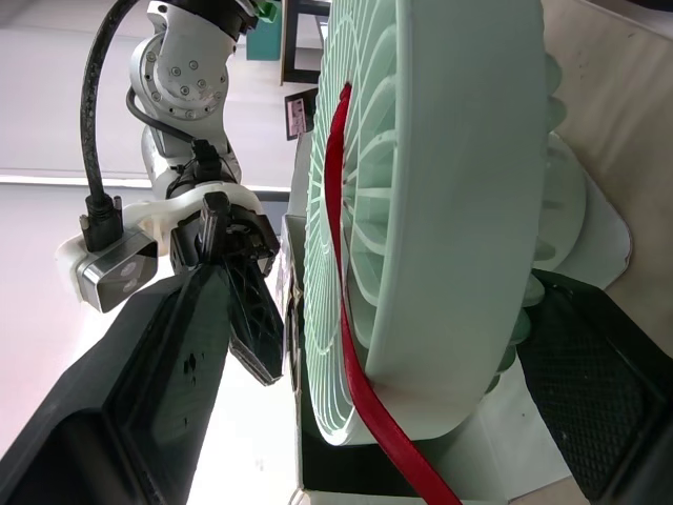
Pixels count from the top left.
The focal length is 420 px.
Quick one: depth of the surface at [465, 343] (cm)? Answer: 6.5 cm.
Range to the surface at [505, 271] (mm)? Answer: Its depth is about 60 mm.
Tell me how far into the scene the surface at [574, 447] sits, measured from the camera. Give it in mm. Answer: Its depth is about 73 mm.
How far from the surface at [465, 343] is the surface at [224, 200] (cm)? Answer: I get 16.9 cm.
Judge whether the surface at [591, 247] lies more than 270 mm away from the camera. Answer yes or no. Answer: No.
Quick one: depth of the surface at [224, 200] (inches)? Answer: It's 8.3 in away.
